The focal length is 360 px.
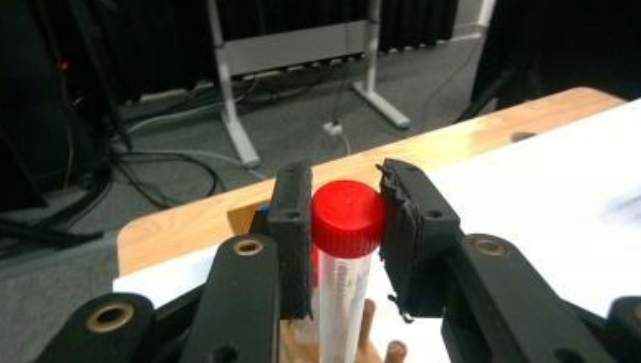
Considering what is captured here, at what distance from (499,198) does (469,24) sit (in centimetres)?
261.0

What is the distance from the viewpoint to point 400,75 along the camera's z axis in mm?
2125

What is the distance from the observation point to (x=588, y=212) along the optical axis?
1.238 feet

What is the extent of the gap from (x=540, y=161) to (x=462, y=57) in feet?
7.097

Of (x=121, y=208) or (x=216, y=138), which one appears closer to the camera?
(x=121, y=208)

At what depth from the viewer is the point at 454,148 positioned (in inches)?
19.91

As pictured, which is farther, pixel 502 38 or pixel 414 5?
pixel 414 5

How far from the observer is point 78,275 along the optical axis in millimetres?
1044

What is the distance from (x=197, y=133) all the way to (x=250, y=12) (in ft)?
2.129

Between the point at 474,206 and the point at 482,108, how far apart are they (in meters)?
1.343

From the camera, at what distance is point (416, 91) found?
1.955m

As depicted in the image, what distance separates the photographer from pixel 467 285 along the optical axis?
0.218 feet

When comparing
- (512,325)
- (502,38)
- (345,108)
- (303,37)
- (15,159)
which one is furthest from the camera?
(345,108)

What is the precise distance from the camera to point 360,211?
0.092m

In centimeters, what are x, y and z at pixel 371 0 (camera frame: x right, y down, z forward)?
(22.8, -80.4, 159.1)

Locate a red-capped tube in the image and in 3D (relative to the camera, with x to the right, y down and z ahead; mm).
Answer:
(343,229), at (5, 12, 86)

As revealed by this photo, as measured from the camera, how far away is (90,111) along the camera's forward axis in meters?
1.317

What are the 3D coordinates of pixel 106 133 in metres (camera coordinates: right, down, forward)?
(-0.841, -0.189, 1.383)
